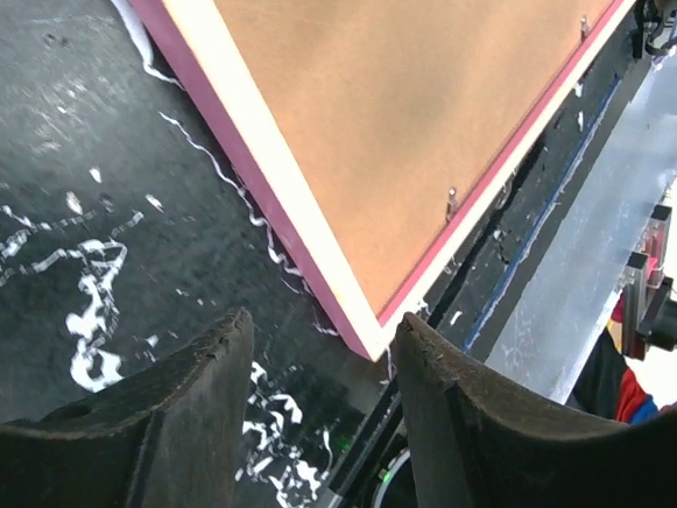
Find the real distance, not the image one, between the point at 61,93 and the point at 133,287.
2.8 in

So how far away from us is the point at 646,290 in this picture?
39.3 in

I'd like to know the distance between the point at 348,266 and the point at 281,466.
5.3 in

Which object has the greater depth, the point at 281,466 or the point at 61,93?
the point at 281,466

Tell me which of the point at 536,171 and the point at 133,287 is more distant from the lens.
the point at 536,171

